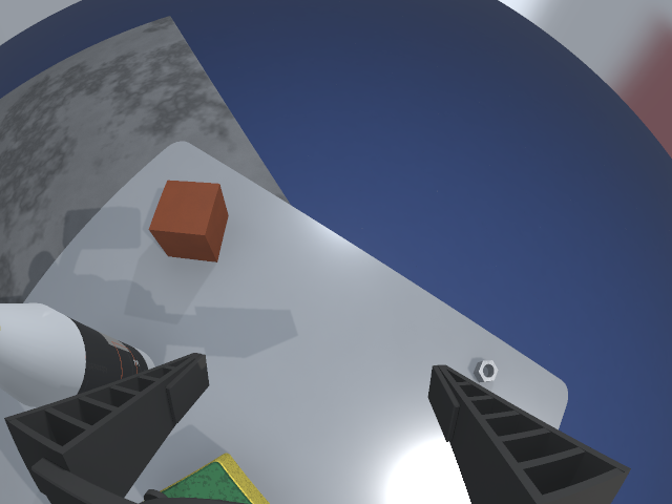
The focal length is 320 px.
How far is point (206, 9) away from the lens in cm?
172.1

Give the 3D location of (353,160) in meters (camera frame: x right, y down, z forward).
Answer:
(0.065, -0.347, 1.171)

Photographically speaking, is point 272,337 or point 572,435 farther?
point 572,435

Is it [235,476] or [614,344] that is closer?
[235,476]

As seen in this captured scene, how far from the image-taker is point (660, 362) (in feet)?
3.134

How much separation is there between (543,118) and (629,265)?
1035mm

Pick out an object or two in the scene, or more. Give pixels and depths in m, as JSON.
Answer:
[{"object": "block", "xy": [190, 221], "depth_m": 0.197}, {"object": "bottle", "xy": [58, 355], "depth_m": 0.089}, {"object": "nut", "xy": [490, 371], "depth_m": 0.216}]

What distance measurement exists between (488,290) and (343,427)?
96.2cm

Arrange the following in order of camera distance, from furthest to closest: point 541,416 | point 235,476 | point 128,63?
point 128,63
point 541,416
point 235,476

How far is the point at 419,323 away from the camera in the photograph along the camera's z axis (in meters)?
0.231

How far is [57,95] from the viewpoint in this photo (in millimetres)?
304

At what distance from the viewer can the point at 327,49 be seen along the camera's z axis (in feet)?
5.059

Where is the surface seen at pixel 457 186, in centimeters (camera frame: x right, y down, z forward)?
(48.2, -26.1, 119.0)

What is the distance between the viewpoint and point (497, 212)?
116.4cm

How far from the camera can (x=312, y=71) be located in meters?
1.416

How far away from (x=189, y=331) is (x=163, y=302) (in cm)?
3.1

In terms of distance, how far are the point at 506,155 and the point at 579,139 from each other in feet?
2.894

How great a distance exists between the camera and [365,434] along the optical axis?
191 millimetres
